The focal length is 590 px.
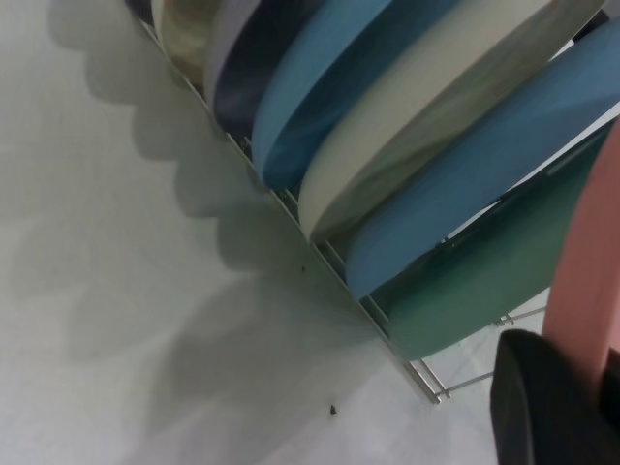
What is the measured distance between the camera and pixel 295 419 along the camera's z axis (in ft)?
1.10

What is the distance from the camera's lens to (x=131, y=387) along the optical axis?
0.988ft

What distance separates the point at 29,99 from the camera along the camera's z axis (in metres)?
0.33

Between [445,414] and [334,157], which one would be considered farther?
[445,414]

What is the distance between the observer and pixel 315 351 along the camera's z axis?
35.8 centimetres

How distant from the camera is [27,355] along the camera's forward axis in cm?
28.5

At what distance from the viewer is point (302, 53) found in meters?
0.25

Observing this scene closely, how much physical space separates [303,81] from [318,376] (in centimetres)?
18.1

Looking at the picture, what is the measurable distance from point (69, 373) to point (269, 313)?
0.371ft

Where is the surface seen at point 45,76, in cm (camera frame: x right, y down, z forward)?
(-15.4, -9.2, 34.0)

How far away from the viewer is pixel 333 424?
346 millimetres

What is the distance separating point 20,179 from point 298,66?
0.17m

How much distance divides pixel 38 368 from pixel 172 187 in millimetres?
124

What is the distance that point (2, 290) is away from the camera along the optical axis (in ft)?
0.95

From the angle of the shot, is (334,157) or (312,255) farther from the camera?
(312,255)

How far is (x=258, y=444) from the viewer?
1.052 feet

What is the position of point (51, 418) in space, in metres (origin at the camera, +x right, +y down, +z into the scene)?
(-0.123, 0.084, 0.279)

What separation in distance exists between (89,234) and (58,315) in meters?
0.05

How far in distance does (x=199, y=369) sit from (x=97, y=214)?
3.98 inches

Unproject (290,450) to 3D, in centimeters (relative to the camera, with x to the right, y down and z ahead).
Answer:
(-1.4, 11.7, 32.8)
